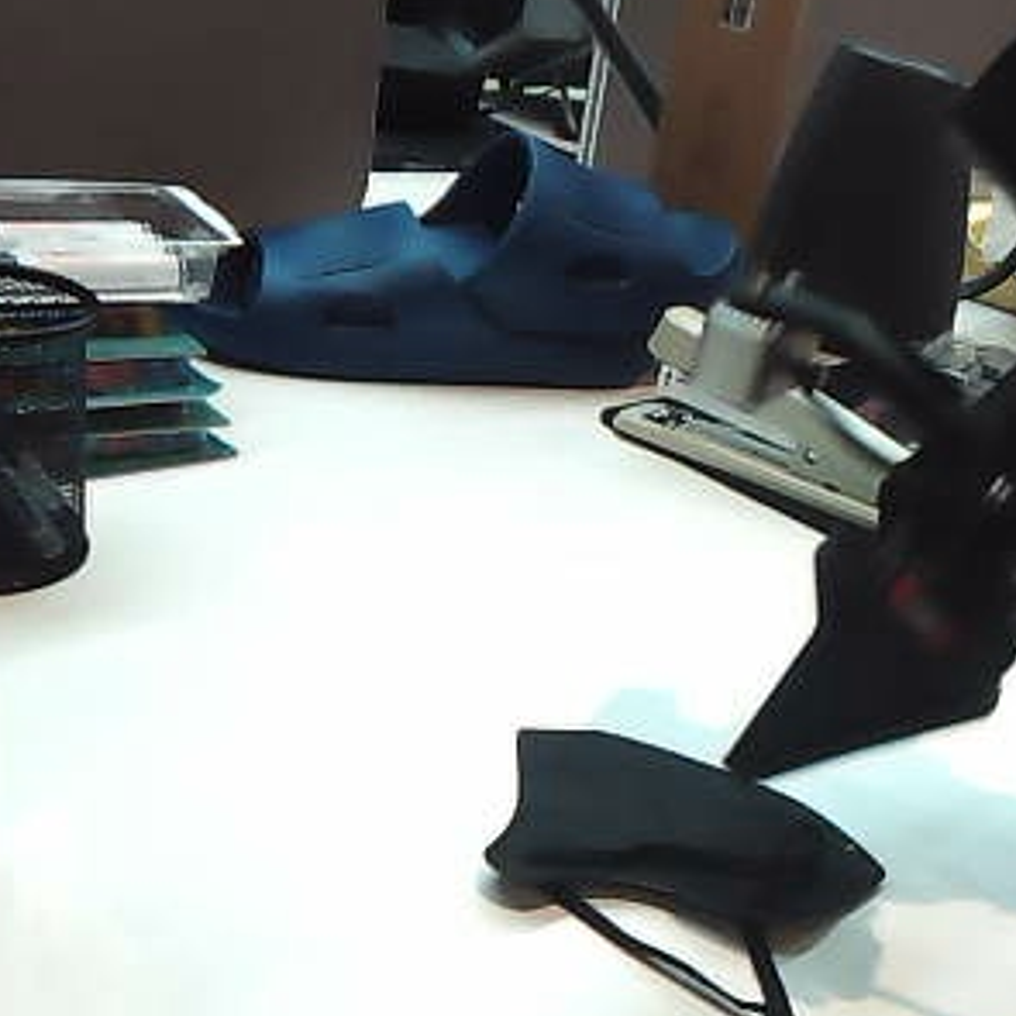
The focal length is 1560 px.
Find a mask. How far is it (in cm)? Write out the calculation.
Location: (676, 835)
Edges: (519, 776), (806, 933)
Size in pixels = √((806 - 519)² + (933 - 776)²) = 327 px
True size ≈ 10.5 cm
Distance = focal length · true size / size in pixels = 1560 · 10.5 / 327 = 50.1 cm
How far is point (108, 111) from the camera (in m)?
0.845
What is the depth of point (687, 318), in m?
0.780
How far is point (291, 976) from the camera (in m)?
0.416
